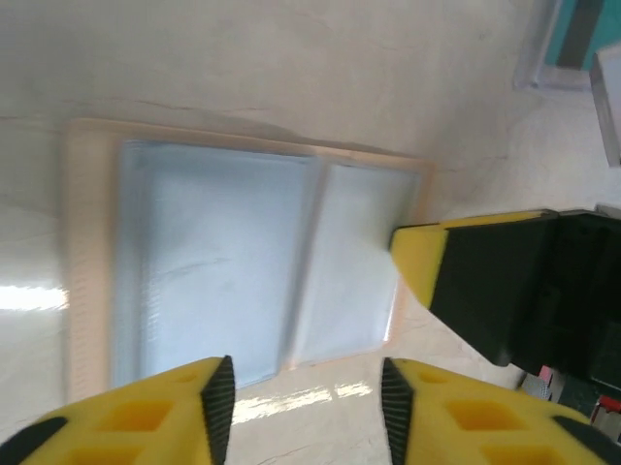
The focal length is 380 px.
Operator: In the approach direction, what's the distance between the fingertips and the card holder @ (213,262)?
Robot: approximately 5.7 centimetres
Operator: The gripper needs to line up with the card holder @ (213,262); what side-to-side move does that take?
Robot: left 3.5 centimetres
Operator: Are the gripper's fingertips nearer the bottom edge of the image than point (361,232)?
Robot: yes
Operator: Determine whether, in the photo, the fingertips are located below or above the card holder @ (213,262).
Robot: below
